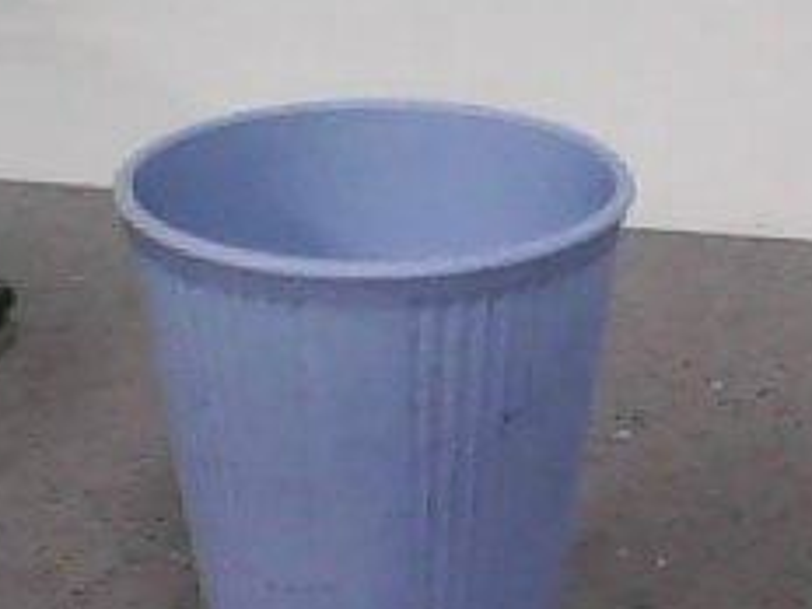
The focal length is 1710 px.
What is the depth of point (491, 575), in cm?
27.2
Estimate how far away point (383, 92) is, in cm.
56.3
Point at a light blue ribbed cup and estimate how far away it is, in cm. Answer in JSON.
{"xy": [372, 271], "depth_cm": 23.6}
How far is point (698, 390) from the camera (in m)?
0.452
